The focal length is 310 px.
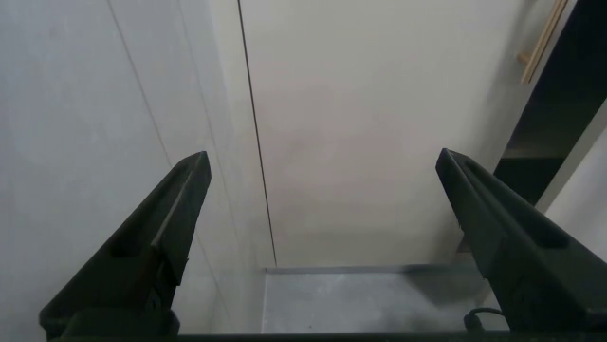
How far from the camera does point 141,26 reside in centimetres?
19.7

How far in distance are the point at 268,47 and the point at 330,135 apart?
153mm

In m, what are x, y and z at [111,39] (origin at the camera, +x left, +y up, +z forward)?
(0.103, 0.073, 0.166)

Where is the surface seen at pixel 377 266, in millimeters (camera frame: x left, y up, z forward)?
(-174, -214, 712)

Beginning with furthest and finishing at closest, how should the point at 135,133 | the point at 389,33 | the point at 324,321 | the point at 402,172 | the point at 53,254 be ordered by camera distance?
the point at 324,321, the point at 402,172, the point at 389,33, the point at 135,133, the point at 53,254

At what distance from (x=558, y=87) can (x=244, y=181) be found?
483 millimetres

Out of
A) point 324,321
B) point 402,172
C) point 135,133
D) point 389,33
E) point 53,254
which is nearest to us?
point 53,254

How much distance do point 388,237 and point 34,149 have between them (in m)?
0.606

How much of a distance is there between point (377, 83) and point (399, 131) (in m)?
0.090

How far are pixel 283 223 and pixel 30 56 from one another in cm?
50.4

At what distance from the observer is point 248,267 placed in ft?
1.854

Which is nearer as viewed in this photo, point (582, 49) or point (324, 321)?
point (582, 49)

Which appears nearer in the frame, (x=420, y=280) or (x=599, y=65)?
(x=599, y=65)

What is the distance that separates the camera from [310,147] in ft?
1.550

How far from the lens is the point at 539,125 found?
468mm

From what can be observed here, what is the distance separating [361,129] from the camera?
1.496 ft

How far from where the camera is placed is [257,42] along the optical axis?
368mm

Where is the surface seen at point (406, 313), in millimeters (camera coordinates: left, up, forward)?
(-248, -330, 726)

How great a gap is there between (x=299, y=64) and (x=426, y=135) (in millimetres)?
224

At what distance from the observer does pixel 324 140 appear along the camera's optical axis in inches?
18.33

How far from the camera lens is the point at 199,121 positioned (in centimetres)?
31.0

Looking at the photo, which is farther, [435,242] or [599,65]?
[435,242]

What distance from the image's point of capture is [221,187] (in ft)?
1.296
